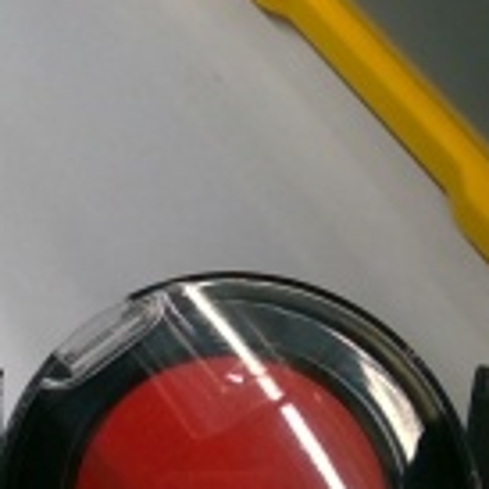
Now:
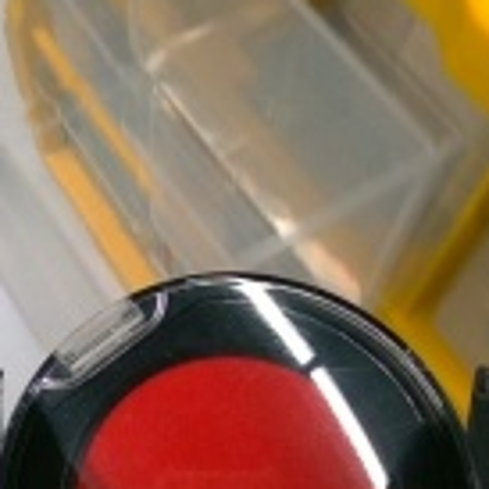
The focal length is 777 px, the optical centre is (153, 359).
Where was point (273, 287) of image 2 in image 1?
moved
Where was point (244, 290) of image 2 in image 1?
moved
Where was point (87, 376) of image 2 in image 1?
moved
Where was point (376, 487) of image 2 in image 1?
moved
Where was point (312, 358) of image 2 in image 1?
moved
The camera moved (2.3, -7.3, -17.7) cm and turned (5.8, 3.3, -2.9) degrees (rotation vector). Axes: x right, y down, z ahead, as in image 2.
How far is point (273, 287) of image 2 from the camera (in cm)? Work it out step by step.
Match in image 1: it moved, so can't triangulate
Estimated depth ≈ 8.6 cm
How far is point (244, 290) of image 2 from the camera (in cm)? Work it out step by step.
Match in image 1: it moved, so can't triangulate
Estimated depth ≈ 8.6 cm
